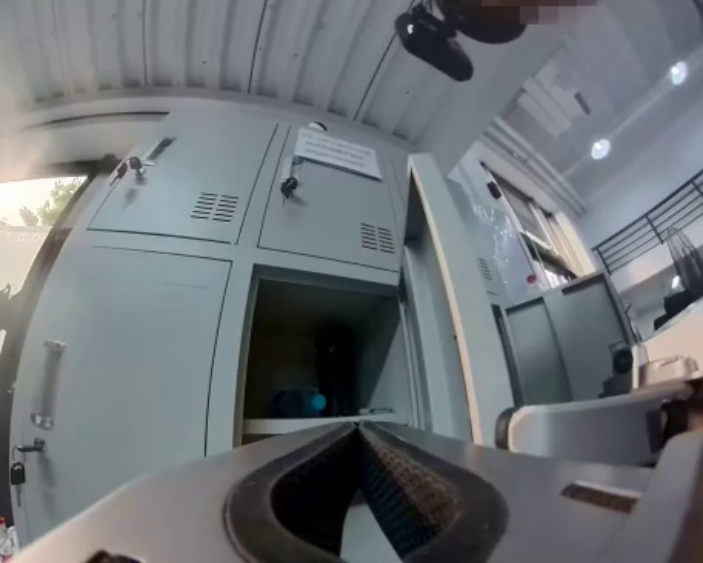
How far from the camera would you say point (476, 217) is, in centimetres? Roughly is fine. about 67 cm
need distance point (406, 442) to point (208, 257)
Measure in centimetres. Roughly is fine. about 33 cm
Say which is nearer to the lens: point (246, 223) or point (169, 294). point (169, 294)
